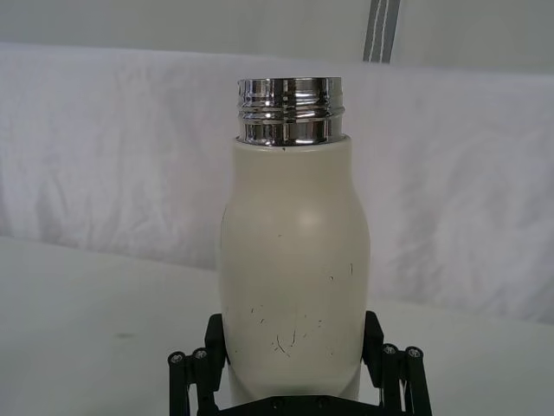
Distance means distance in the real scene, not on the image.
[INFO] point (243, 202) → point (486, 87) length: 0.441 m
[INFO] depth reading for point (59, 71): 0.527 m
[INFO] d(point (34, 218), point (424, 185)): 0.673 m
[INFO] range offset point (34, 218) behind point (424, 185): 0.142 m
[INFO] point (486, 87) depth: 0.433 m
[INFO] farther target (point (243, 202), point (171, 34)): Point (171, 34)
